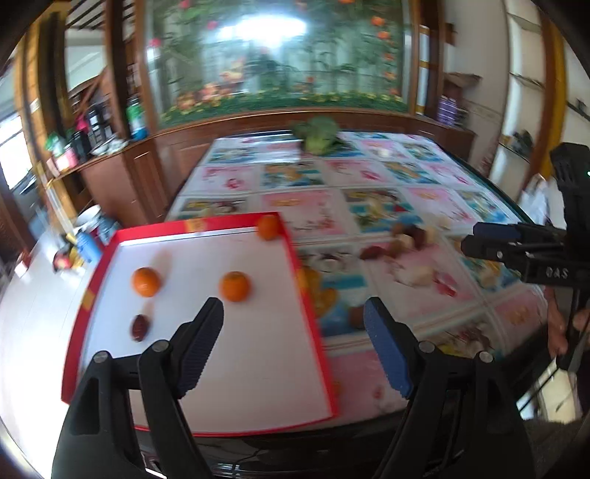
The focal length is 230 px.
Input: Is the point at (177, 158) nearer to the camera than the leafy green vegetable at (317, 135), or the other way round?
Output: the leafy green vegetable at (317, 135)
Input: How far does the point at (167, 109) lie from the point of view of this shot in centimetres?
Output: 111.4 centimeters
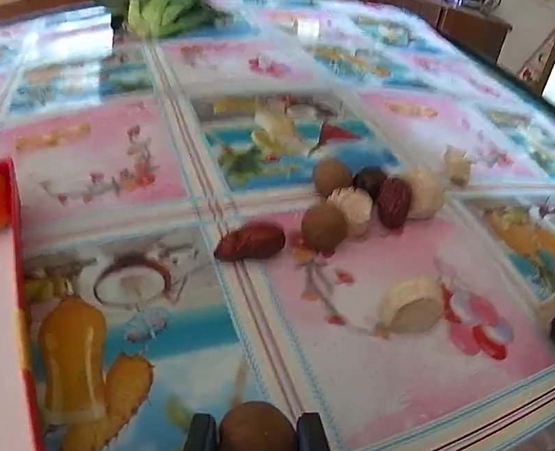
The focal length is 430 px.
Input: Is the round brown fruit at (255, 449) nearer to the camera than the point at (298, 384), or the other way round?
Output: the round brown fruit at (255, 449)
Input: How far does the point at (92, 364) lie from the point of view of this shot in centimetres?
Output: 14.2 centimeters
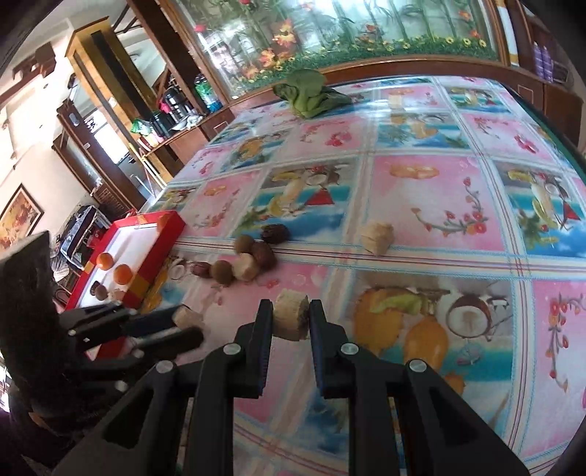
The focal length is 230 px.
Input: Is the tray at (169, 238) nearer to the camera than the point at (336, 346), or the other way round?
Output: the point at (336, 346)
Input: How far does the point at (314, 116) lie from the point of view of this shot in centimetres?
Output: 39.3 centimeters
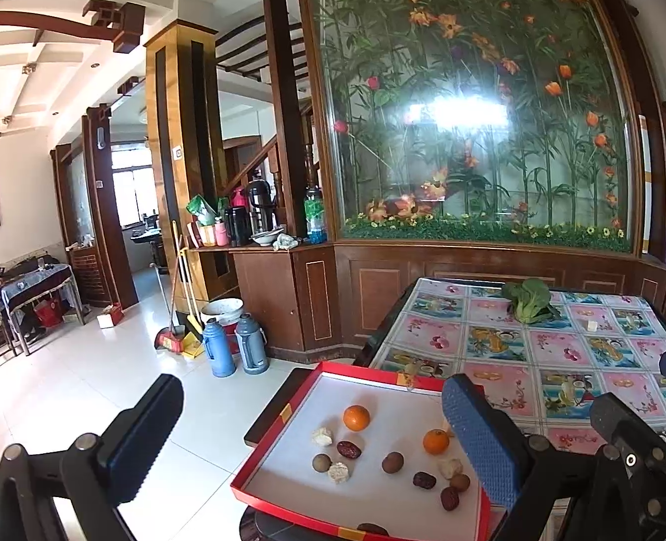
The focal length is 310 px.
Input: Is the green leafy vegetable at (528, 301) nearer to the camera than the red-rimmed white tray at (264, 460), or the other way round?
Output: the red-rimmed white tray
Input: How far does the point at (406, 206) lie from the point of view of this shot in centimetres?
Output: 154.4 centimeters
